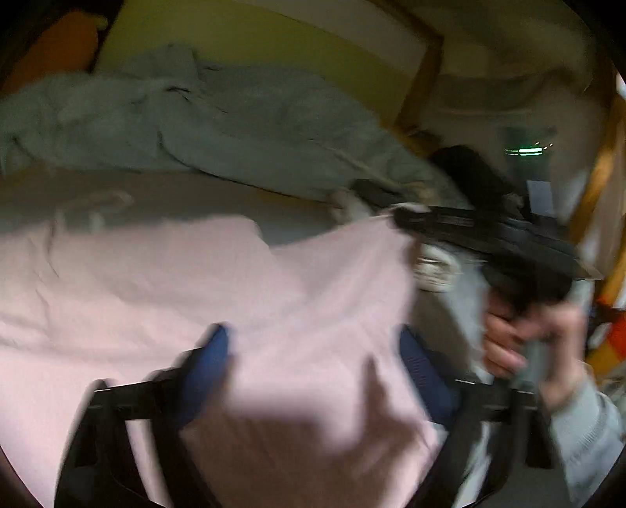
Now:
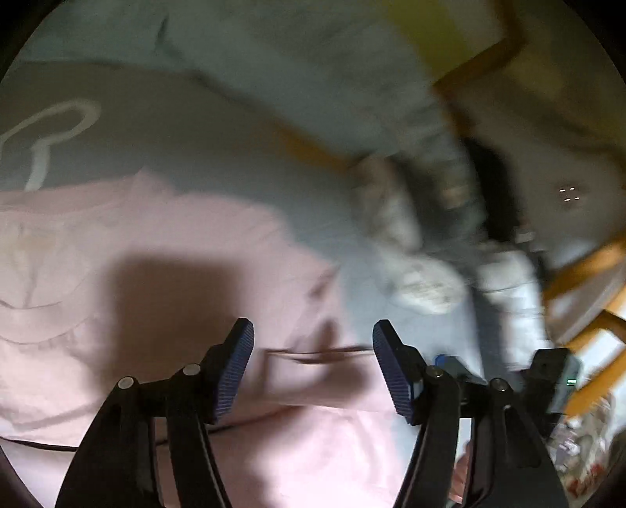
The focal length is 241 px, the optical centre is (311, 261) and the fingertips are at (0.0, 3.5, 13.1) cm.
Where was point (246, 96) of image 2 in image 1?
[233, 174]
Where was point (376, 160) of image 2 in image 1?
[343, 189]
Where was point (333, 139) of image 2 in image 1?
[306, 187]
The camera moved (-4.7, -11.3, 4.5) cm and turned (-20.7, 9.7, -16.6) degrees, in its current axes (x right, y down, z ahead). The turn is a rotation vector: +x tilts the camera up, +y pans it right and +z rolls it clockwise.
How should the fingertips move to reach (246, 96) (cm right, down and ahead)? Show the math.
In image 1: (233, 174)
Lens distortion: too large to triangulate
Estimated depth ≈ 23.4 cm
Right of the camera ≈ -7.8 cm
Down from the camera ≈ -20.0 cm
Offset = (right, down, depth) − fingertips = (-7.8, -20.0, 23.4) − (0.0, 3.5, 13.1) = (-7.8, -23.5, 10.3) cm
Between the fingers? no
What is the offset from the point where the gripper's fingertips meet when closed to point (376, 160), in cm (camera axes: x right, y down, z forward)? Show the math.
In image 1: (343, 189)
Lens distortion: too large to triangulate
Estimated depth ≈ 27.2 cm
Right of the camera ≈ 8.1 cm
Down from the camera ≈ -12.5 cm
Offset = (right, down, depth) − fingertips = (8.1, -12.5, 27.2) − (0.0, 3.5, 13.1) = (8.1, -16.0, 14.1) cm
Between the fingers? no
